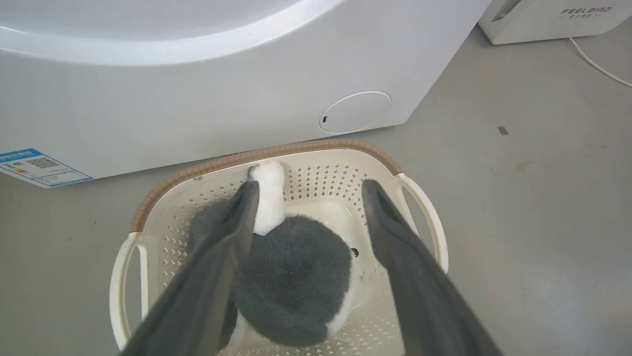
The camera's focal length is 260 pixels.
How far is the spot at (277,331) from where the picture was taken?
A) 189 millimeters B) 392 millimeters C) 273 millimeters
C
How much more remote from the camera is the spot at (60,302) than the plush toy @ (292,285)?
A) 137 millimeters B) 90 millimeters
B
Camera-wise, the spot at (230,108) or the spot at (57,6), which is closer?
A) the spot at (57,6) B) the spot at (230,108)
A
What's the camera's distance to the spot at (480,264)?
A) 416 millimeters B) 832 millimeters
A
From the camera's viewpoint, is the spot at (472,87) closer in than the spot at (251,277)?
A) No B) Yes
A
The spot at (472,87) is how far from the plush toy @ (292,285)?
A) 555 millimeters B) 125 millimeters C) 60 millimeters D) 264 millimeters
A
